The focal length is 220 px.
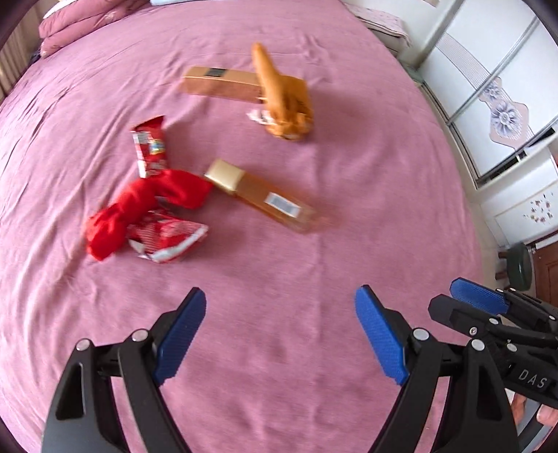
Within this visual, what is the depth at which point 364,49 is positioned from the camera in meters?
0.48

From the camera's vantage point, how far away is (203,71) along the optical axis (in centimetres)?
27.1

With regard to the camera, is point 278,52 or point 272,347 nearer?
point 272,347

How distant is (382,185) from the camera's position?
0.29 metres

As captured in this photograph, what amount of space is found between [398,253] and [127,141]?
1.353ft

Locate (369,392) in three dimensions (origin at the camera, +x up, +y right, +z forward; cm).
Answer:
(-19.4, 10.5, 19.3)

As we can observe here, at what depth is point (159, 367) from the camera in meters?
0.06

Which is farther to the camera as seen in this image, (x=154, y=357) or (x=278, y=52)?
(x=278, y=52)

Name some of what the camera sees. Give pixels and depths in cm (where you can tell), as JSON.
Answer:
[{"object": "gold cap", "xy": [225, 176], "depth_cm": 23.3}, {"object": "red snack wrapper", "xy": [150, 150], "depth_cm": 23.1}, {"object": "red cloth", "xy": [145, 205], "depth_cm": 20.3}, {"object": "white wardrobe", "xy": [499, 96]}, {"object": "orange cloth", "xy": [284, 99], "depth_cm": 23.6}, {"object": "small wrapper", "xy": [258, 117], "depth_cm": 28.5}]

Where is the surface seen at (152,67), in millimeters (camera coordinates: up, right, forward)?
(335, -265, 325)

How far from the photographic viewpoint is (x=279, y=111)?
9.45 inches

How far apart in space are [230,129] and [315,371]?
1.033 ft

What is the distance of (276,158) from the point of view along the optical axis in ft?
0.91

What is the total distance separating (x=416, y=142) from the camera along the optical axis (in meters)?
0.34

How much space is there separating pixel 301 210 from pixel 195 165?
0.14m

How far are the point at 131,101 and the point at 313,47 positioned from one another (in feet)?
1.41

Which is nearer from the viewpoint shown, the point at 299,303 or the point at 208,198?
the point at 299,303

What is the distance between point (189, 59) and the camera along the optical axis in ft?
1.12
